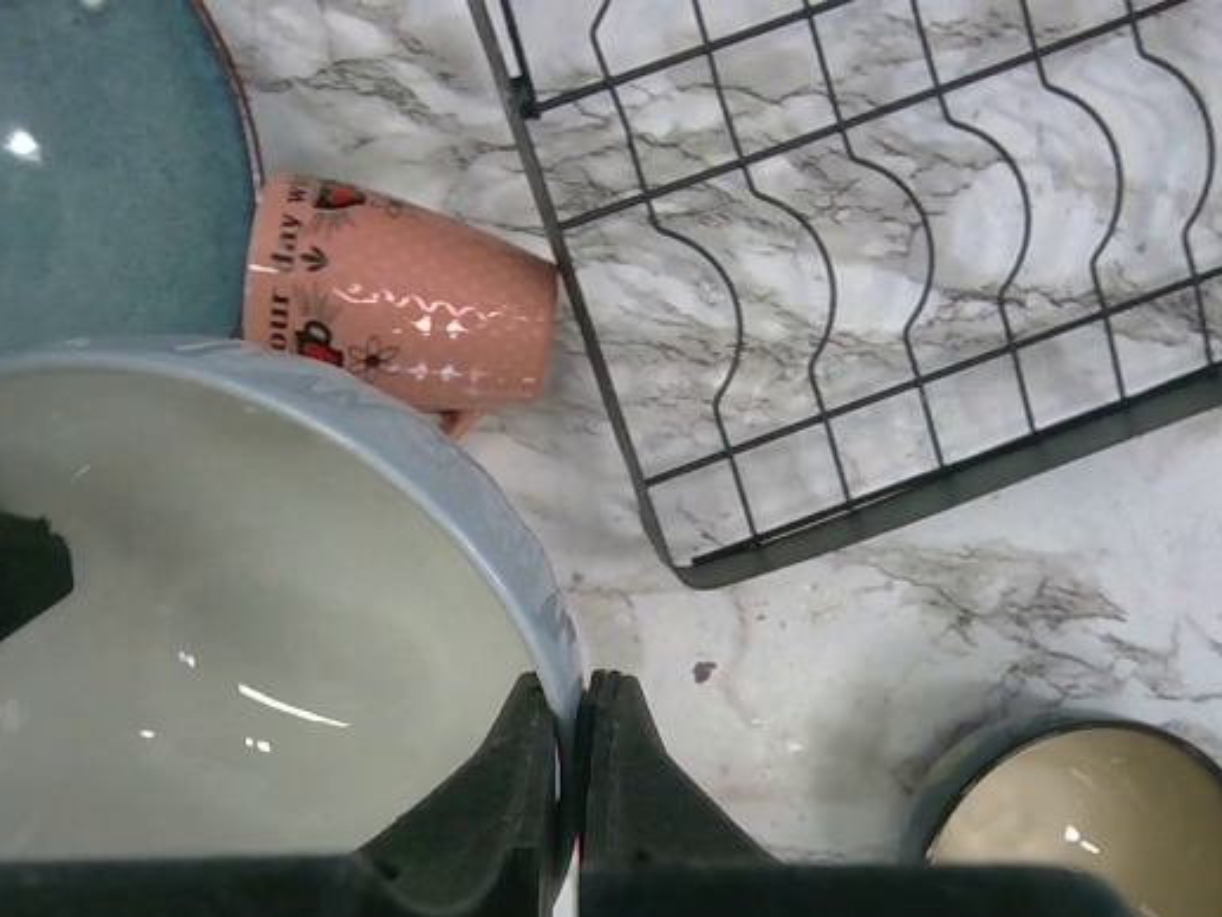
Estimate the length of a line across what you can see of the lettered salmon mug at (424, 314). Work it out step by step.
Physical size ≈ 9.0 cm
Edges: (252, 243), (544, 364)
Size in pixels = √((544 - 252)² + (364 - 243)²) = 316 px
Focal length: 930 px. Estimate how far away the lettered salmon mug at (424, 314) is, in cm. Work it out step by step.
Distance = focal length × physical size / size in pixels = 930 × 9.0 / 316 = 26.5 cm
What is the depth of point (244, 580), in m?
0.177
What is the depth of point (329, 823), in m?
0.184
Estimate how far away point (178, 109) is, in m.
0.268
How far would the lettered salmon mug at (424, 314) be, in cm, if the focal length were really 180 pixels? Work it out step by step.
Distance = focal length × physical size / size in pixels = 180 × 9.0 / 316 = 5.1 cm
